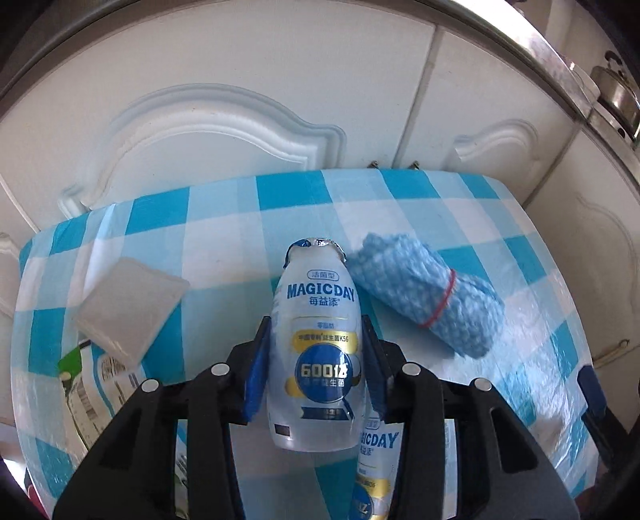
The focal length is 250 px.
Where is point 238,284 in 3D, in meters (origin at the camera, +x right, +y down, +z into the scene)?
(-0.047, 0.014, 0.141)

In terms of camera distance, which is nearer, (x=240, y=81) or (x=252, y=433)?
(x=252, y=433)

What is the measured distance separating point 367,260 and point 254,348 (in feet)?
0.223

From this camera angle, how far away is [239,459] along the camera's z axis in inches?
3.47

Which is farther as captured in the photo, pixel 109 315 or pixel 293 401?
pixel 109 315

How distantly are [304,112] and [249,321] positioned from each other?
15.4 centimetres

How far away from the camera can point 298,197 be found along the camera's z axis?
0.607 ft

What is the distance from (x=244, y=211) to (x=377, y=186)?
115 millimetres

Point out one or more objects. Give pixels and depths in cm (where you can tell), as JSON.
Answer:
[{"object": "white MAGICDAY bottle", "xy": [316, 340], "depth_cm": 8.8}, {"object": "red band", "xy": [445, 300]}, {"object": "green snack wrapper", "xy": [86, 384]}, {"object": "blue-checked tablecloth", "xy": [420, 208], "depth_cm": 19.6}, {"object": "clear plastic packet", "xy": [128, 308]}]

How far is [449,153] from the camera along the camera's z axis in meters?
0.232

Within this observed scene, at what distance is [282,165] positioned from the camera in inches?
7.80

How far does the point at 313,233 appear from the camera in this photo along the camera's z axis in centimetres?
16.7

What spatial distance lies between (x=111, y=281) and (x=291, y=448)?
5.53 inches

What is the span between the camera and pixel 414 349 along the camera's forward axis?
13.0 cm

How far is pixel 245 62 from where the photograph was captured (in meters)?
0.116

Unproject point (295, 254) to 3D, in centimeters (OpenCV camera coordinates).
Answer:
(-1.0, -0.3, 12.0)

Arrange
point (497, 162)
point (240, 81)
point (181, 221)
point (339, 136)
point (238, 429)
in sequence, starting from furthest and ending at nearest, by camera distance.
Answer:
point (497, 162)
point (339, 136)
point (181, 221)
point (240, 81)
point (238, 429)

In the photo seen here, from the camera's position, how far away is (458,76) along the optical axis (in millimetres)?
146
